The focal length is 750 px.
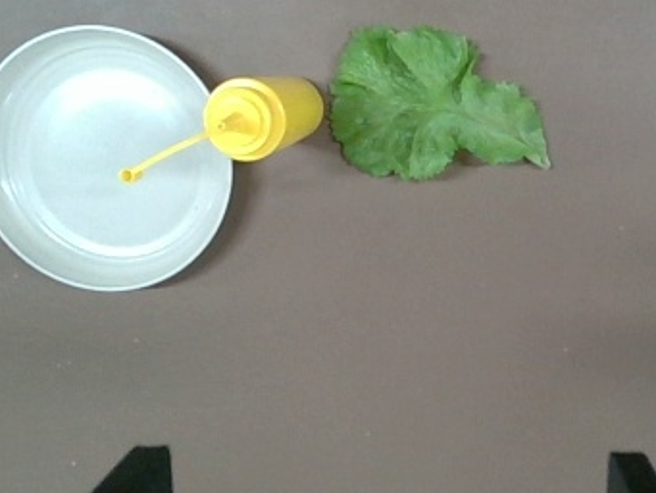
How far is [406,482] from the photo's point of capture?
62.1 centimetres

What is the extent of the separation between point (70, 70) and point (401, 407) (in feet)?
1.191

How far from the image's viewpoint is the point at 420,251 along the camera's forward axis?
22.66 inches

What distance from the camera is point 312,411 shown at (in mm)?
622

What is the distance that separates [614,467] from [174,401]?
53.9cm

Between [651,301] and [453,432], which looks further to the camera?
[453,432]

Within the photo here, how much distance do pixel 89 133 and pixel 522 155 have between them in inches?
12.95

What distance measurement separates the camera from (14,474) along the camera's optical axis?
26.85 inches

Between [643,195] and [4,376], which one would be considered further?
[4,376]

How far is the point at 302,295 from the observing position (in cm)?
60.1

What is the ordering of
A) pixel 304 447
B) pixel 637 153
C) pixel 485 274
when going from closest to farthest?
1. pixel 637 153
2. pixel 485 274
3. pixel 304 447

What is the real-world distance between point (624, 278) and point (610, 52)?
0.172 meters

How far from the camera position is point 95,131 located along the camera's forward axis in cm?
59.5

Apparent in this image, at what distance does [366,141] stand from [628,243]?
0.214m

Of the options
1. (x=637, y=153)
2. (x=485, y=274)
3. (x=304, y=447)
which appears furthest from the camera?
(x=304, y=447)

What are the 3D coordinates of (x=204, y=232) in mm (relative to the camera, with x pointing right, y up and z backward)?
(-90, 11, -579)

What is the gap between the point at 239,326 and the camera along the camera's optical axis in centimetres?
61.6

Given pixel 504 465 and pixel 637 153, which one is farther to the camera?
pixel 504 465

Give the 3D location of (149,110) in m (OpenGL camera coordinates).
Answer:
(-0.133, 0.103, -0.583)

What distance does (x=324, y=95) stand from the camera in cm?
56.2

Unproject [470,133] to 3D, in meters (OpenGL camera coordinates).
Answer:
(0.104, 0.082, -0.533)

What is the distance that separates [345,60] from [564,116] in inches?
6.60

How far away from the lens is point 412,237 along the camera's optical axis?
574mm
